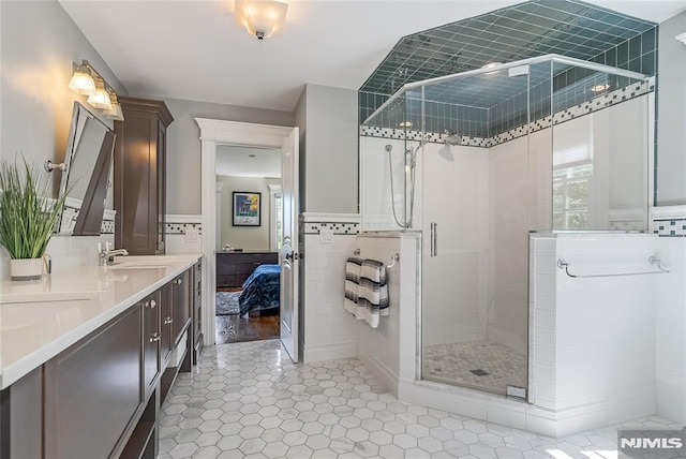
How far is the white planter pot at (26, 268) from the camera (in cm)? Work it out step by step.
Opposite edges: (9, 269), (44, 268)
Real span ≈ 15.0 cm
Span in the image = √((44 - 9)² + (269 - 268)²) = 35 px
Focal length ≈ 330 px
Depth = focal length × real span / span in the image = 330 × 15.0 / 35 = 141.4 cm
